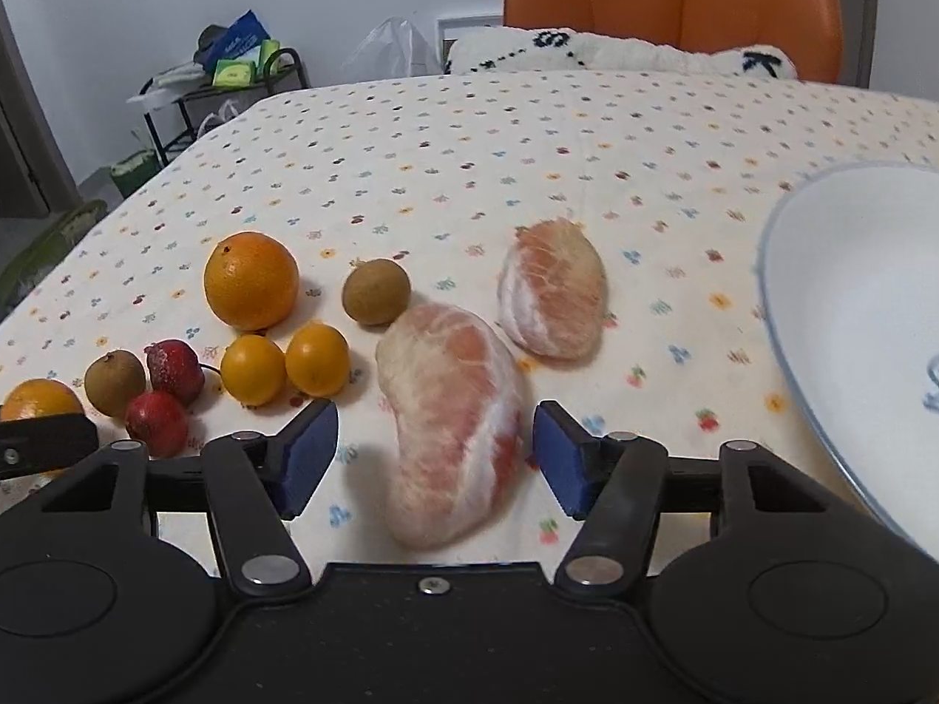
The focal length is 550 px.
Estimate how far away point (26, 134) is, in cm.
203.8
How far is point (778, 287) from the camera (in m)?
0.146
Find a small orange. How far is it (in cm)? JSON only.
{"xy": [251, 273], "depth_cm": 21.2}
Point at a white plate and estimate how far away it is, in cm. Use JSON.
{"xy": [883, 266], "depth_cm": 17.2}
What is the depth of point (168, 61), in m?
1.894
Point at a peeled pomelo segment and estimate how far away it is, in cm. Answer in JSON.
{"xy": [448, 379], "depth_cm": 16.6}
